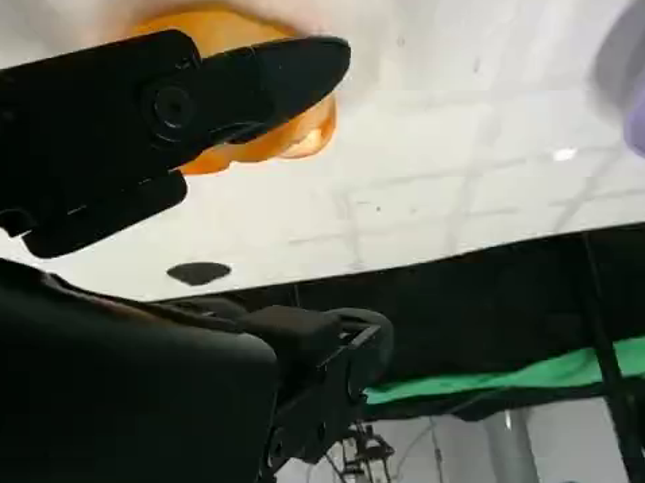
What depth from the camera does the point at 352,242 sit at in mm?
456

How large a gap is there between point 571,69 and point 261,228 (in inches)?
9.17

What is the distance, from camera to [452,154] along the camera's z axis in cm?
32.4

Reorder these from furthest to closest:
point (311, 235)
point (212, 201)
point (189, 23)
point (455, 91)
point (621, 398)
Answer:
point (621, 398) > point (311, 235) > point (212, 201) > point (455, 91) > point (189, 23)

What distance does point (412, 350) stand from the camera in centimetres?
83.1

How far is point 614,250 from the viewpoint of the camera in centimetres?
80.8

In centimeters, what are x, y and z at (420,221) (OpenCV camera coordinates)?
(7.8, -1.6, 43.0)

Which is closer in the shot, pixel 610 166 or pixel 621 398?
pixel 610 166

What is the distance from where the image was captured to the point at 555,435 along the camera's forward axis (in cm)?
159.9

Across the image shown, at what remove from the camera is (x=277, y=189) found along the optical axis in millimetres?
342

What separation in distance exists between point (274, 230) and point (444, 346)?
0.501m

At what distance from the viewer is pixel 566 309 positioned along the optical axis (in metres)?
0.802

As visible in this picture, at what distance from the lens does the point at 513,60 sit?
23.9cm

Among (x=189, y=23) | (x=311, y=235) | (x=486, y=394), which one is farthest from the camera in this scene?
(x=486, y=394)

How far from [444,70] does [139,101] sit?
0.630 ft

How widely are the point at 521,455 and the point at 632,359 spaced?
838mm

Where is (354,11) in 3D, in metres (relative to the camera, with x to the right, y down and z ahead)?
(0.012, -0.087, 0.198)

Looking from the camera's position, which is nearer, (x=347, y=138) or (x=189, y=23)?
(x=189, y=23)

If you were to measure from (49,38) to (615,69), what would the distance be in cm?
24.9

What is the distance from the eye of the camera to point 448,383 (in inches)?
32.59

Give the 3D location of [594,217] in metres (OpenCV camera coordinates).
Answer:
(0.231, -0.021, 0.464)

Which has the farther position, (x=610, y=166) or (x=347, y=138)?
(x=610, y=166)

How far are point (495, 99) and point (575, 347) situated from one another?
0.627 m
